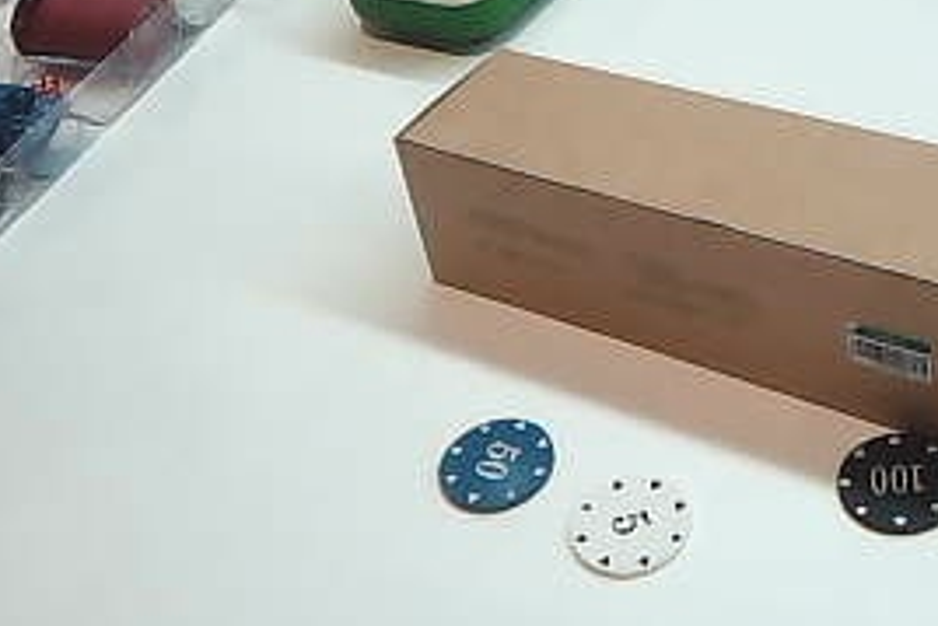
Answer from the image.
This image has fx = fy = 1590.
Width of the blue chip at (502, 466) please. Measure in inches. ~1.5 in.
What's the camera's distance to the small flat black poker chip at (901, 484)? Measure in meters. ~0.488 m.
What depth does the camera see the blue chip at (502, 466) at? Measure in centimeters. ~52.1 cm.
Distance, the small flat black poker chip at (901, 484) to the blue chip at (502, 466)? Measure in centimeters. ~13.0 cm.
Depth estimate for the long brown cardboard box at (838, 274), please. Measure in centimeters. ~48.5 cm.
